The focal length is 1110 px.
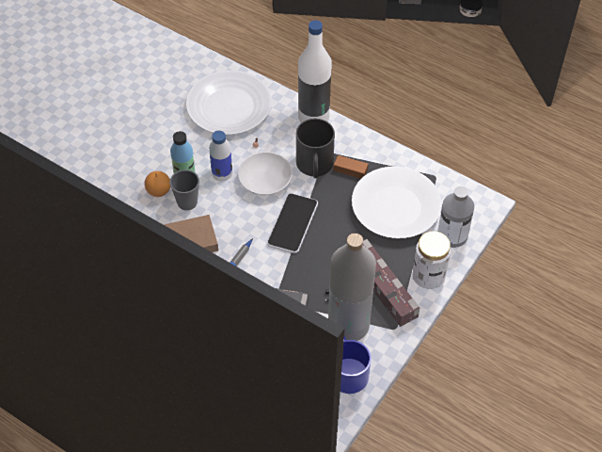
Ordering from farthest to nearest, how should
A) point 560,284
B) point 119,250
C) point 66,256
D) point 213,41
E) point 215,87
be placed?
point 213,41 → point 560,284 → point 215,87 → point 66,256 → point 119,250

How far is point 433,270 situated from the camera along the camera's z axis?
7.616 ft

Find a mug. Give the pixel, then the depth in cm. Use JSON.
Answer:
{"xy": [315, 156], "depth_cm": 248.1}

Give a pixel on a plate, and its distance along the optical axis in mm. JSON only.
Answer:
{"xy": [396, 201], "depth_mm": 2517}

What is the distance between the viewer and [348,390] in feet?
7.31

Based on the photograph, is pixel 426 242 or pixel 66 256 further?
pixel 426 242

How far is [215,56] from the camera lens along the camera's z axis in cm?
278.5

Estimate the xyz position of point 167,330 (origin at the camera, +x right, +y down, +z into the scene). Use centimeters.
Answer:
(-24.7, 19.3, 205.4)

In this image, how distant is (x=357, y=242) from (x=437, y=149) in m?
1.81

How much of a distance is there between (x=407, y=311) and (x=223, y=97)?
0.75 m

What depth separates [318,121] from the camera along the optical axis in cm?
253.5

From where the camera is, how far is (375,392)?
2244 millimetres

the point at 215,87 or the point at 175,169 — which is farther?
the point at 215,87

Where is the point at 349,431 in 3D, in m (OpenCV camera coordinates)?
(0.096, 0.407, 2.193)

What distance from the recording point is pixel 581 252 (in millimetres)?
3582

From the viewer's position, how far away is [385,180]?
8.347 feet

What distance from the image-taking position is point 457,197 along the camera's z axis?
2336mm

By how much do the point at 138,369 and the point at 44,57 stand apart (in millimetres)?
915

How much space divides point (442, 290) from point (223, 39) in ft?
6.65
